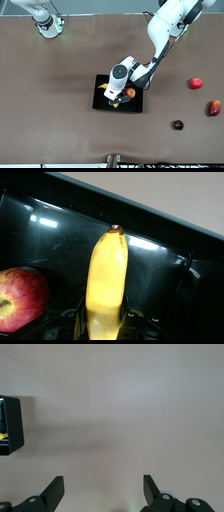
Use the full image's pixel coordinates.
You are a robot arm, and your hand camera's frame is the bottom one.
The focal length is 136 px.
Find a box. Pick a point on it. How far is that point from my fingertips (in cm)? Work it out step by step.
Where the fingertips would meet: pixel (103, 477), depth: about 16.4 cm
Box: pixel (12, 424), depth: about 55.2 cm
Forward = object depth - fingertip depth = 55.2 - 16.4 = 38.8 cm
Right of the fingertips: about -40.3 cm
Down from the fingertips: about -7.6 cm
Straight-line distance = sqrt(forward^2 + right^2 + down^2) = sqrt(38.8^2 + (-40.3)^2 + (-7.6)^2) = 56.5 cm
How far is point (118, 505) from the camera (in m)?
0.693
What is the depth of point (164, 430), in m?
0.618
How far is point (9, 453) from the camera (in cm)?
54.7
